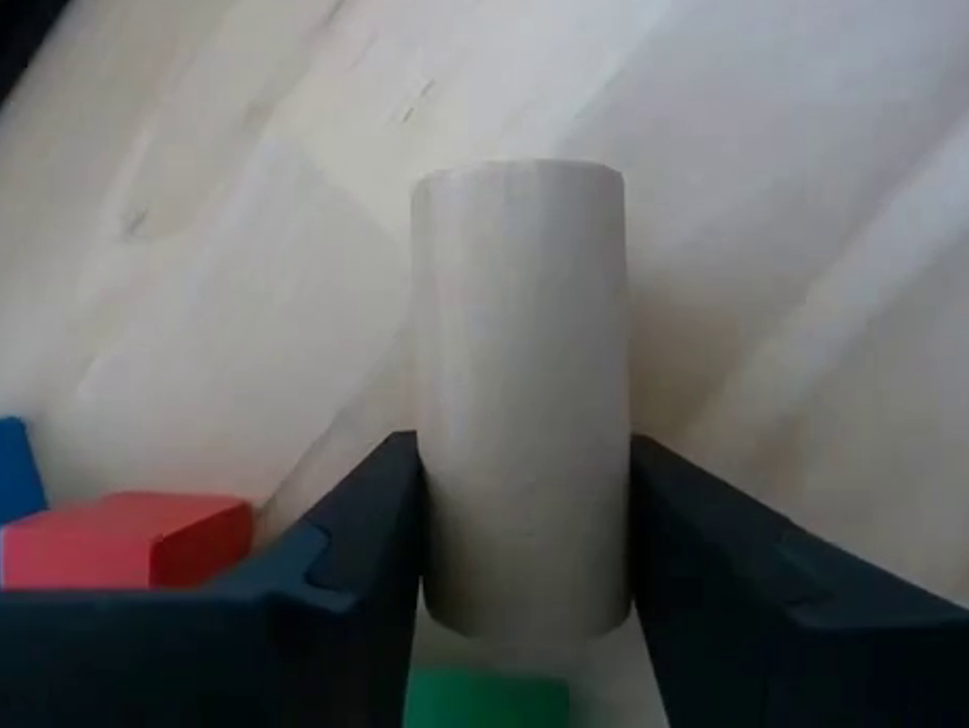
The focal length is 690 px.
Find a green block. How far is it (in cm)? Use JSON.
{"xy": [455, 697], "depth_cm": 11.6}
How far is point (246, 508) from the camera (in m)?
0.13
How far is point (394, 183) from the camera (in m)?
0.12
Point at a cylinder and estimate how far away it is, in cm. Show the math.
Pixel: (521, 221)
Edges: (517, 161), (526, 641)
Span in the image = √((526 − 517)² + (641 − 161)²) = 480 px
Physical span ≈ 5.9 cm
Depth = focal length × physical span ÷ span in the image = 690 × 5.9 ÷ 480 = 8.5 cm
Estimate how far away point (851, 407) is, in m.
0.11
